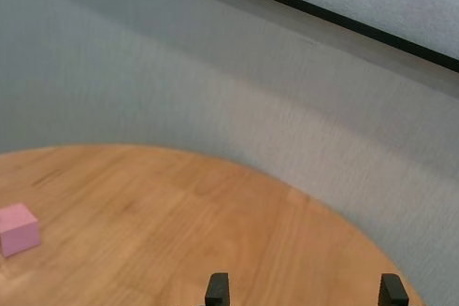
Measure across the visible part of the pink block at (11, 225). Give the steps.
Physical size ≈ 4.3 cm
Edges: (5, 207), (21, 250)
Apparent size = √((21 - 5)² + (250 - 207)²) = 46 px
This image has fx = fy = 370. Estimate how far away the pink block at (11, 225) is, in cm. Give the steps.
Depth = focal length × physical size / apparent size = 370 × 4.3 / 46 = 34.6 cm
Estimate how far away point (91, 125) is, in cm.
73.2
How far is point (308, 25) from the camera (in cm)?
46.9
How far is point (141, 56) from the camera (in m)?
0.610
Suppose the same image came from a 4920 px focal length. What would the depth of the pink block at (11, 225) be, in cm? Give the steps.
Depth = focal length × physical size / apparent size = 4920 × 4.3 / 46 = 459.9 cm
